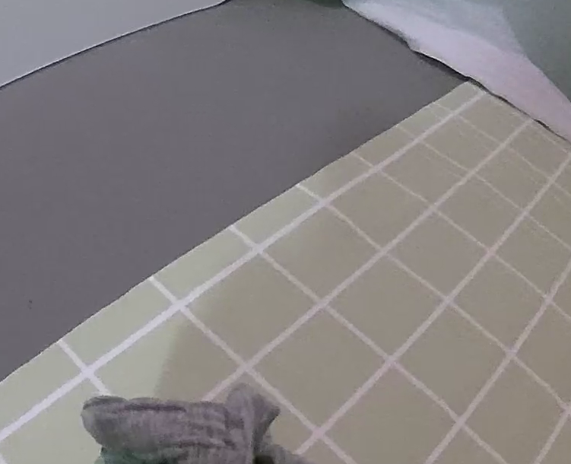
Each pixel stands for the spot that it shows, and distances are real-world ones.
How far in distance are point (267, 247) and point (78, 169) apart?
10.1cm

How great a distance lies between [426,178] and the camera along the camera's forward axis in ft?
0.999

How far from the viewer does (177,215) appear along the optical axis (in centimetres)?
25.6

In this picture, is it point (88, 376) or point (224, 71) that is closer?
point (88, 376)

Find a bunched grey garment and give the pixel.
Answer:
(191, 430)

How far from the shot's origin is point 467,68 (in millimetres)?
390

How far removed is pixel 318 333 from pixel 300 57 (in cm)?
20.8

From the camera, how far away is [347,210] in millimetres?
277

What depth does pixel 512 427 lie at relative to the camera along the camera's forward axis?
21.6cm

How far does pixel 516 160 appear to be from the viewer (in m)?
0.336

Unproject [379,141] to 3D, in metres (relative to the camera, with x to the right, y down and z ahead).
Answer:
(0.053, -0.052, 0.318)

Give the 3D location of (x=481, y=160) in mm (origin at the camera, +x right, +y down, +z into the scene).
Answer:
(117, -45, 327)

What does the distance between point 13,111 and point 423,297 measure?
23.7 cm

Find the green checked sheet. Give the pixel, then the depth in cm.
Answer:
[443, 278], 26.0 cm

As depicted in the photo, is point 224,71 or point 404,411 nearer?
point 404,411

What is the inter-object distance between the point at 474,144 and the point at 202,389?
0.747ft

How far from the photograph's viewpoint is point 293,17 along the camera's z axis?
40.3cm

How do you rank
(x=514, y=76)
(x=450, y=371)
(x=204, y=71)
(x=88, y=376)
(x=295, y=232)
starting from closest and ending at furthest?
1. (x=88, y=376)
2. (x=450, y=371)
3. (x=295, y=232)
4. (x=204, y=71)
5. (x=514, y=76)

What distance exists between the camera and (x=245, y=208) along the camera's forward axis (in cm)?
26.6
